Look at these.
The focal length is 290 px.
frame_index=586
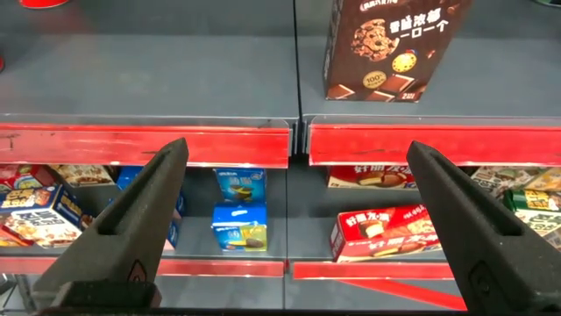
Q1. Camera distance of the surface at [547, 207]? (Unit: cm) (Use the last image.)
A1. Estimated at 52.5 centimeters.

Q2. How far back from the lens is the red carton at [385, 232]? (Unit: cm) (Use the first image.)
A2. Approximately 52.6 centimeters.

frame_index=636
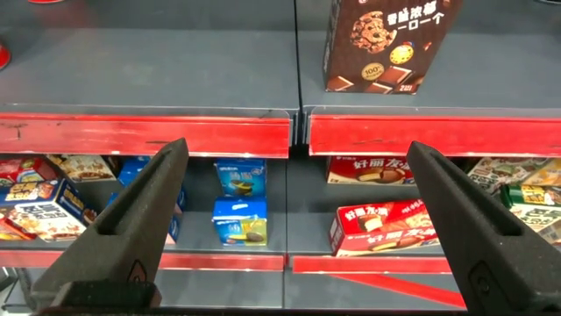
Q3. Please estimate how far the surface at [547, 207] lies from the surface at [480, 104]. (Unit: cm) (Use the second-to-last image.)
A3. About 41.6 centimeters apart.

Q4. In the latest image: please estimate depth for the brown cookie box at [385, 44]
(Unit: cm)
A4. The depth is 24.2 centimeters.

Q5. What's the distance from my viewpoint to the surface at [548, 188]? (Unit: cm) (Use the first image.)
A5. About 56.4 centimeters.

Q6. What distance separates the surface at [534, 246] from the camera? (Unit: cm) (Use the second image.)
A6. I'd estimate 7.3 centimeters.

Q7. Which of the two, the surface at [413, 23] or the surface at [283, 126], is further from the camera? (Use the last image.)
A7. The surface at [283, 126] is the more distant one.

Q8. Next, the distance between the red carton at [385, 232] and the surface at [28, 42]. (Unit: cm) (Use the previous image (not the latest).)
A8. Around 60.7 centimeters, point to point.

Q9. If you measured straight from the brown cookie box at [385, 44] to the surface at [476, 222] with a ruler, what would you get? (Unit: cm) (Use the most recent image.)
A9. Estimated: 20.0 centimeters.

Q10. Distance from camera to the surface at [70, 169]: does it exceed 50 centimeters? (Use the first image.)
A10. yes

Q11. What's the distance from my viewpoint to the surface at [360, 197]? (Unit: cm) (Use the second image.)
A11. Roughly 68.8 centimeters.

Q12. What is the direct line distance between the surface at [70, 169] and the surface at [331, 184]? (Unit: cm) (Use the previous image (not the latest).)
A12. roughly 60.9 centimeters

